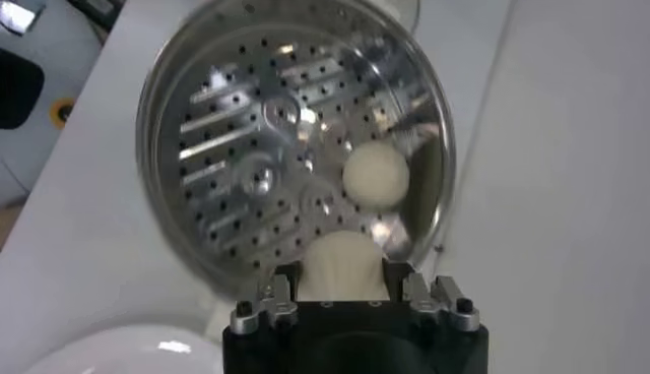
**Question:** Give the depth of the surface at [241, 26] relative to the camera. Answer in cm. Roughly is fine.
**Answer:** around 31cm

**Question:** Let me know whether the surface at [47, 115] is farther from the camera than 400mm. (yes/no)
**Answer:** yes

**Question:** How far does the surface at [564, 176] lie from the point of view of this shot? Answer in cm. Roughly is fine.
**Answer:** around 48cm

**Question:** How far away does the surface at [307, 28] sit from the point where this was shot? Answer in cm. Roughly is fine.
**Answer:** around 33cm

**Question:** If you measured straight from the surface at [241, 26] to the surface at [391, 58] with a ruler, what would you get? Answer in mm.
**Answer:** around 153mm

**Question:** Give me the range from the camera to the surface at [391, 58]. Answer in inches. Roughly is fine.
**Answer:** around 14in

